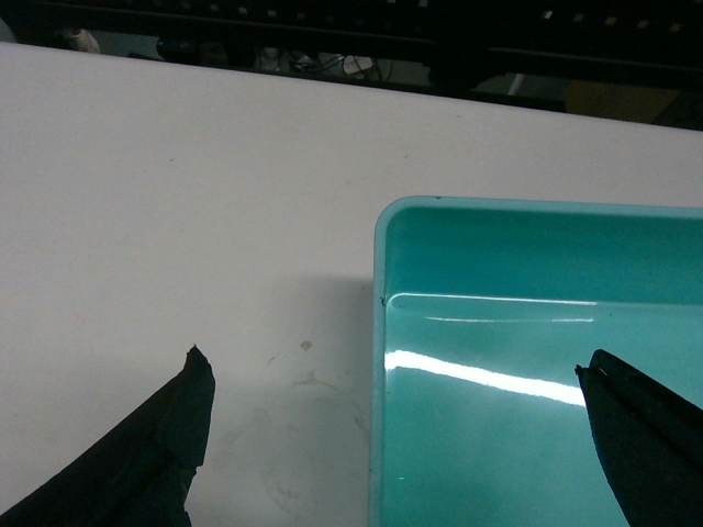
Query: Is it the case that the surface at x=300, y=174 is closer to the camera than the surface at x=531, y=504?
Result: No.
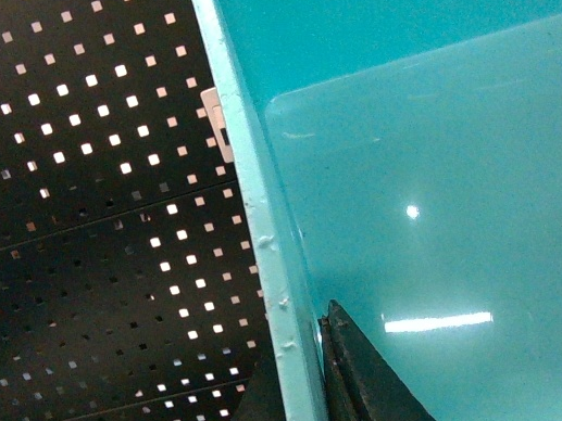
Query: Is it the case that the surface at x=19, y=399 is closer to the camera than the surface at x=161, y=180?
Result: No.
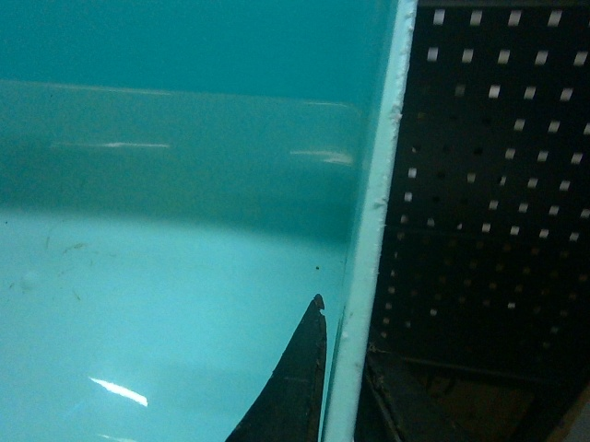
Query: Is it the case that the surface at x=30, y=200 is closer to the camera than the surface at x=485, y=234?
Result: Yes.
